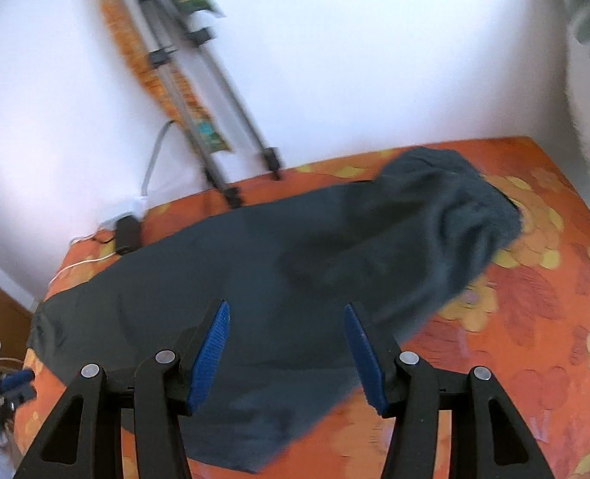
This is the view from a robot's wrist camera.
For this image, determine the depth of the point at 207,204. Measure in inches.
16.6 in.

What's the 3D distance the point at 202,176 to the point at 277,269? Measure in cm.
Roughly 25.2 cm in a straight line.

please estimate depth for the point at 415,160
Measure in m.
Its depth is about 0.301 m.

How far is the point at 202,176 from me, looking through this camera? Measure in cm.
Depth: 42.7 cm.

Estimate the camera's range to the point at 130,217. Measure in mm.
405 mm or so.

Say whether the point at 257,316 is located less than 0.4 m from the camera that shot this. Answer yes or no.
Yes.

